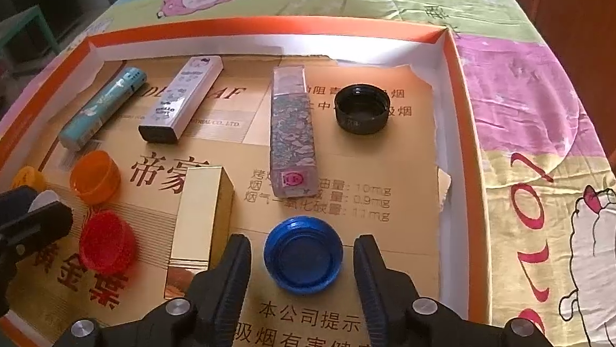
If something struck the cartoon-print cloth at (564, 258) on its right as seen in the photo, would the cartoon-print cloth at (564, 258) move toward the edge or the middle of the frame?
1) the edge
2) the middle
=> 2
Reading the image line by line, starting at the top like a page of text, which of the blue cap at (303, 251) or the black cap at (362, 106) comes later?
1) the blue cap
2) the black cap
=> 1
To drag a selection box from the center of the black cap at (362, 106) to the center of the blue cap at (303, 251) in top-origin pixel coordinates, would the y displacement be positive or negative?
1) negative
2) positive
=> 2
